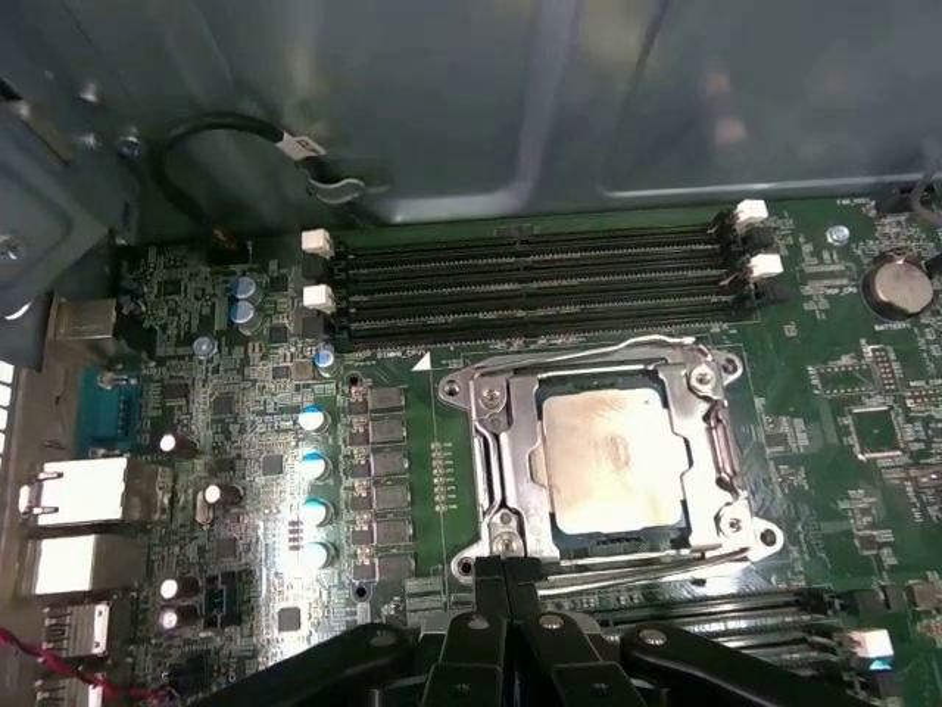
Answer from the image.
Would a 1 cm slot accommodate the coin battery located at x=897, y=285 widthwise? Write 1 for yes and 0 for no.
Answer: 0
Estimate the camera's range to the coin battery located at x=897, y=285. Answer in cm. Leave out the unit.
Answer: 20.1
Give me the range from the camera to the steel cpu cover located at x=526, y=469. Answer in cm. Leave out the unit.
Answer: 18.0
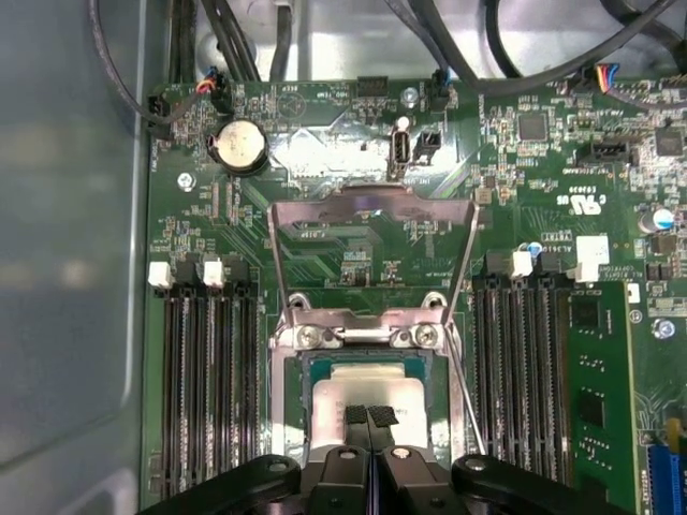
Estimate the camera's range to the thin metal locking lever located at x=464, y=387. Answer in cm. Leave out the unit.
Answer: 16.8
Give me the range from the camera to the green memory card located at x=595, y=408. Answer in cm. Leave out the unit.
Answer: 14.9
